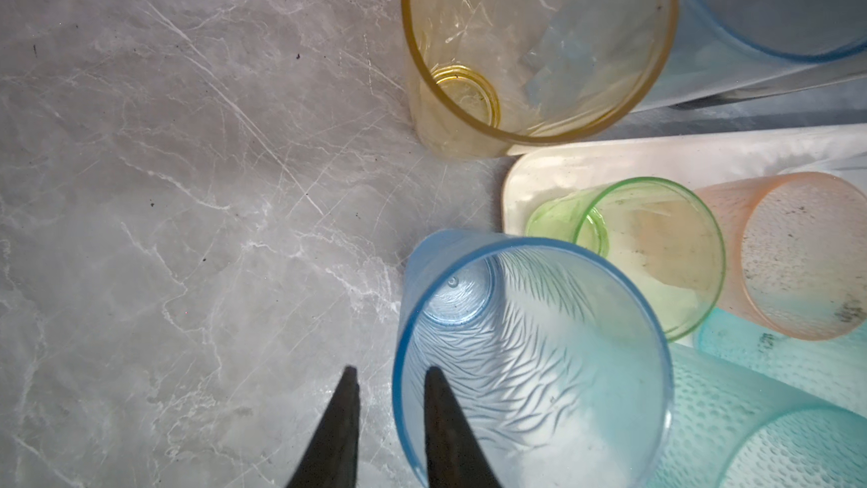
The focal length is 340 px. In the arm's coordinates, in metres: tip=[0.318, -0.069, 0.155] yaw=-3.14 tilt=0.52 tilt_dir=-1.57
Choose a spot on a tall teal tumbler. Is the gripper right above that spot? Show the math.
Tall teal tumbler: at (762, 442)
Going straight down, the gripper lands at: (390, 382)
Error right in the image ≈ 0.132 m
Error up in the image ≈ -0.030 m
Image right, in the arm's axes = (cos(yaw), sin(yaw)) = (cos(-3.14), sin(-3.14)) = (-1.000, -0.002)
Image up, in the arm's axes = (-sin(yaw), cos(yaw)) = (0.002, -1.000)
Move = error right × image right + error up × image up = 0.132 × (-1.000, -0.002) + (-0.030) × (0.002, -1.000) = (-0.132, 0.030) m
New position = tip + move = (0.318, -0.069) + (-0.132, 0.030) = (0.186, -0.039) m
Length of the move = √((-0.132)² + 0.030²) = 0.135 m
Lined up (within 0.02 m)? 0.135 ≥ 0.02, so no
